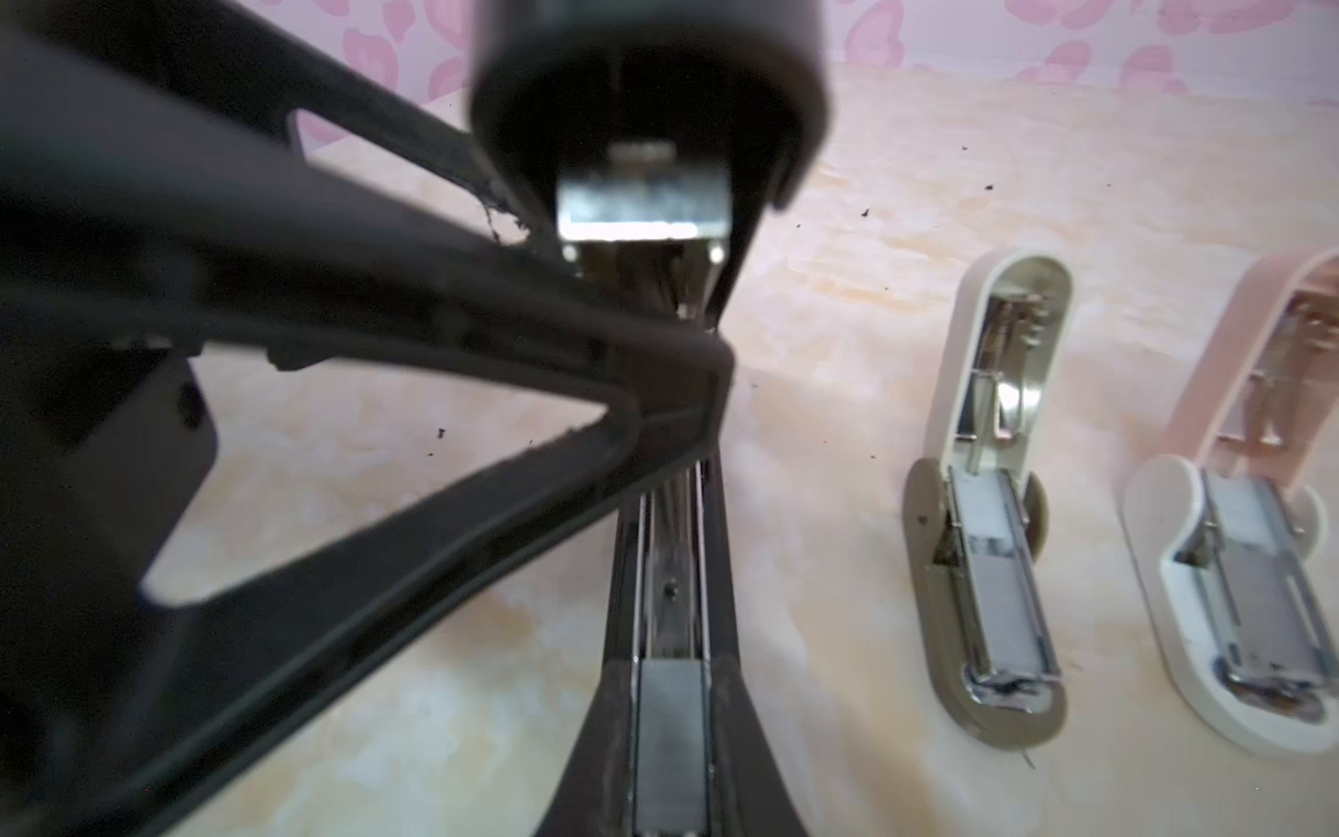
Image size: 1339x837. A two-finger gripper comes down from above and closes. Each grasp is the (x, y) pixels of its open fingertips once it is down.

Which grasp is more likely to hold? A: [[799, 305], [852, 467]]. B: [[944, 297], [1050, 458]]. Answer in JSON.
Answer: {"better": "B", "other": "misses"}

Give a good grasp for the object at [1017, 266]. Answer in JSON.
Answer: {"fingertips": [[854, 575], [1104, 561]]}

